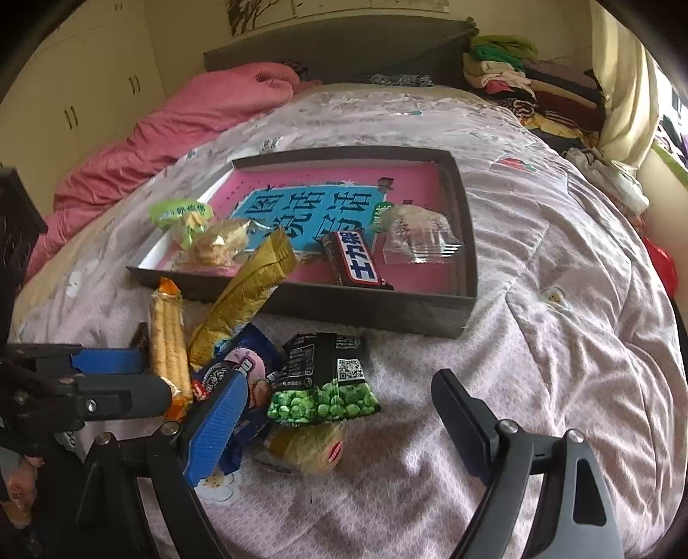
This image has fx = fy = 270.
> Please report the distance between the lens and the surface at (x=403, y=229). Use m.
0.155m
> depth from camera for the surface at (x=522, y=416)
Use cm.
11.0cm
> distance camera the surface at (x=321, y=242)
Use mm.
214mm
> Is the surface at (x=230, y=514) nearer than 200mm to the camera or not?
yes
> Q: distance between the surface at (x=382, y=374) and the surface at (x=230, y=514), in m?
0.120m
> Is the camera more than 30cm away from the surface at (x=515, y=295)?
no
